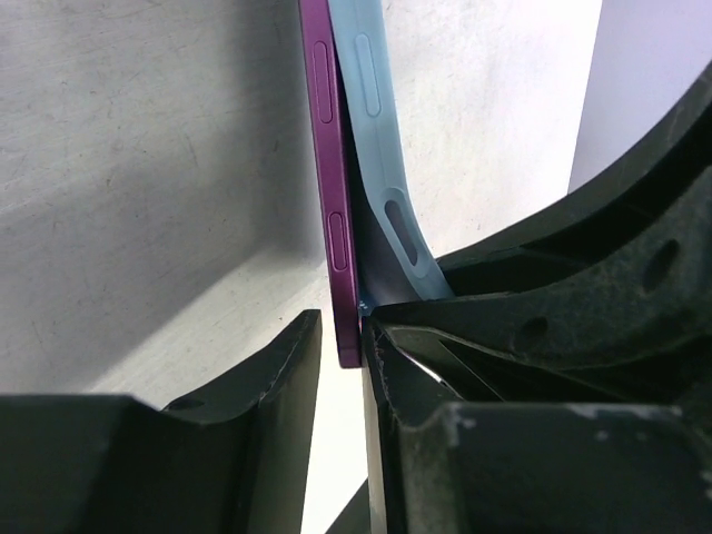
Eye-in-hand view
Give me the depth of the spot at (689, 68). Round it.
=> around 47 centimeters
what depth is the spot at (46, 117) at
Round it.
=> around 11 centimeters
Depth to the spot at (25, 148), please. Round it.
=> around 11 centimeters
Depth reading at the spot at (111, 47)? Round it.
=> around 11 centimeters
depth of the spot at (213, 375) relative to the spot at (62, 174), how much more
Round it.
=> around 6 centimeters
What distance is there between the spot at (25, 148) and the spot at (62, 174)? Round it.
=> around 1 centimeter
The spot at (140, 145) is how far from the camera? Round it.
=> around 13 centimeters
